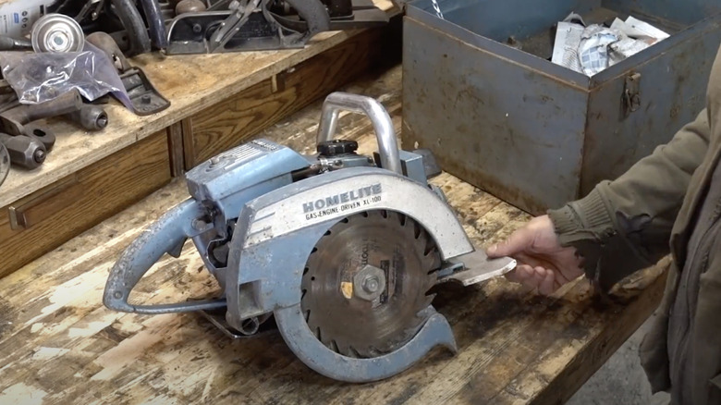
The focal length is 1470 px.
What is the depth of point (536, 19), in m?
2.364
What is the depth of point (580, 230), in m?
1.793
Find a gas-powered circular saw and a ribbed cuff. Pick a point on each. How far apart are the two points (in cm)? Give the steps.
Gas-powered circular saw: at (320, 248), depth ≈ 165.9 cm
Ribbed cuff: at (583, 220), depth ≈ 179.1 cm
Difference across the image ≈ 32.0 cm
Depth difference = 179.1 − 165.9 = 13.2 cm
Straight-line distance = √(difference across the image² + depth difference²) = √(32.0² + 13.2²) = 34.6 cm
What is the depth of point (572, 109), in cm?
191.9
